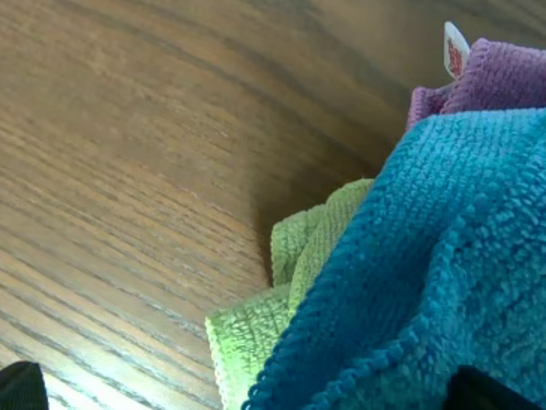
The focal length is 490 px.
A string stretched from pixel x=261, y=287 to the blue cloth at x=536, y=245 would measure 13.2 centimeters.
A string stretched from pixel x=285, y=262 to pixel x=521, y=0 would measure 17.3 centimeters.
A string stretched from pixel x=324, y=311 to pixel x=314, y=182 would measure 12.5 centimeters.
